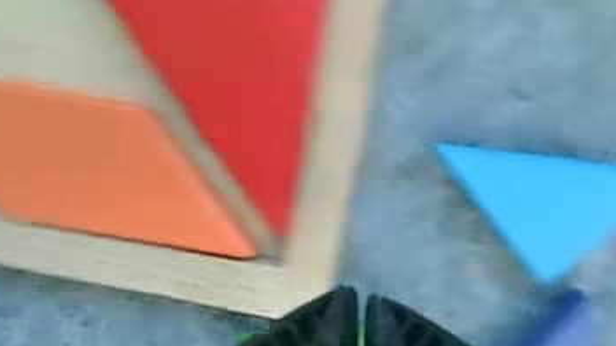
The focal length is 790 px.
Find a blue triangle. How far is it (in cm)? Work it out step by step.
Location: (557, 208)
Opposite edges: (543, 280), (558, 157)
Size in pixels = √((558 − 543)² + (280 − 157)²) = 124 px
Real size ≈ 2.4 cm
Depth = focal length × real size / size in pixels = 790 × 2.4 / 124 = 15.3 cm
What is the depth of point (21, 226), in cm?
14.8
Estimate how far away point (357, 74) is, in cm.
14.7
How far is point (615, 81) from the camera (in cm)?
15.8
